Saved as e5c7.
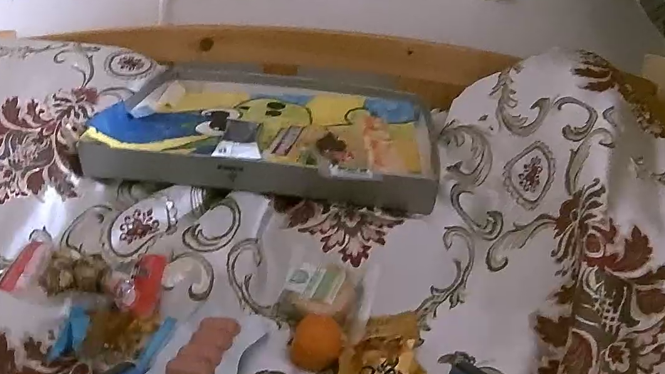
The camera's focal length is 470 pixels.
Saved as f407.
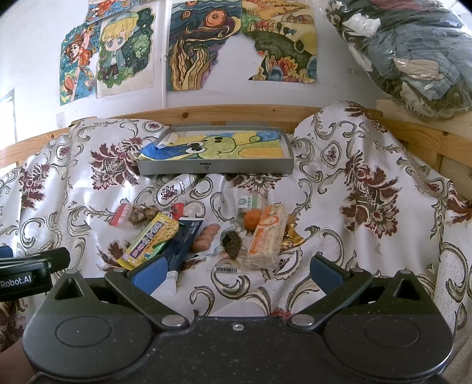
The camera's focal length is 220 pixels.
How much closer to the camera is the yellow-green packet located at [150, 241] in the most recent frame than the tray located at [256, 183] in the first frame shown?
11.1 cm
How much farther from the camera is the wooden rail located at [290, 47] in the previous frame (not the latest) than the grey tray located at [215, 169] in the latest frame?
14.5 cm
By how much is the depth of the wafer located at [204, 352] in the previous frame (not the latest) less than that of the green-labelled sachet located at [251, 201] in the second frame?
9.6 cm
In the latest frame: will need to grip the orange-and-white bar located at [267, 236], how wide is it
4.0 cm
